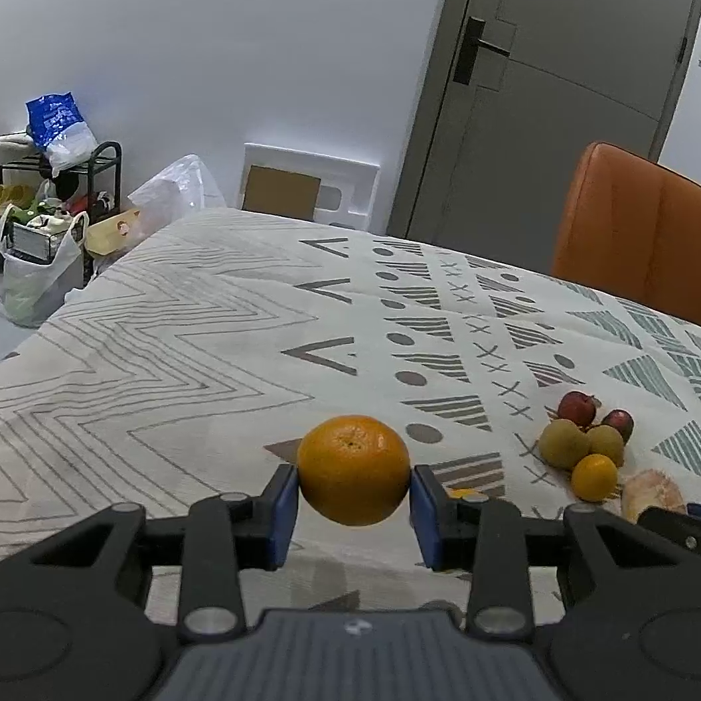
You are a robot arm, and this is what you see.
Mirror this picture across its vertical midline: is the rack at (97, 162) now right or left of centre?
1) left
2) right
2

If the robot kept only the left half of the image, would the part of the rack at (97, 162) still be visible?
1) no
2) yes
2

